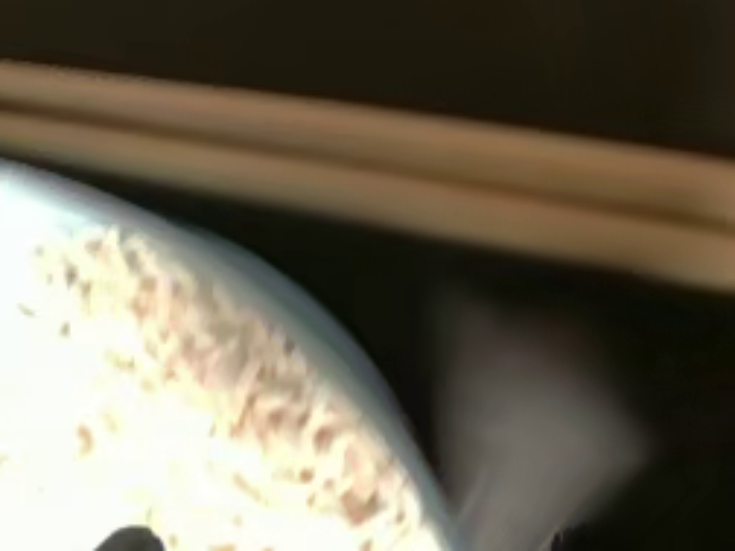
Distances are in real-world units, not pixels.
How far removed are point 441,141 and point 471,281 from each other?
0.02 m

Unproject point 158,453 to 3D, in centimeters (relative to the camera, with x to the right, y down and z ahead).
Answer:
(-2.7, 2.3, 12.2)

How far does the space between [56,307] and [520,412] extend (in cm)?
6.2

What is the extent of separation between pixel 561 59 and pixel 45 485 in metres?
0.09

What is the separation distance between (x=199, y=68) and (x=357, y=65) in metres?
0.02

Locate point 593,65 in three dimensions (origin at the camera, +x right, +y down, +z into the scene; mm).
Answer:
(29, -27, 119)

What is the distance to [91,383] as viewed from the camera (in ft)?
0.40

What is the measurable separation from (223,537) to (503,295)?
47 mm

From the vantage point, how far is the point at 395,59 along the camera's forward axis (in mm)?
122

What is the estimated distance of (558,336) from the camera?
0.13 m

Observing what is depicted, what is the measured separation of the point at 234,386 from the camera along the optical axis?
0.11 m

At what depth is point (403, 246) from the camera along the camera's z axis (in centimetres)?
12.7

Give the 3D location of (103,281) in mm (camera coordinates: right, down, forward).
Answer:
(-32, 1, 114)

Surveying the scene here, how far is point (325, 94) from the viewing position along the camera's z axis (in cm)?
12.5

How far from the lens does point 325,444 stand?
112 mm

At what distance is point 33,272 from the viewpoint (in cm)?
11.5

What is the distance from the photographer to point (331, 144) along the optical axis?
124 millimetres

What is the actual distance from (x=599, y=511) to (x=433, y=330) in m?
0.03
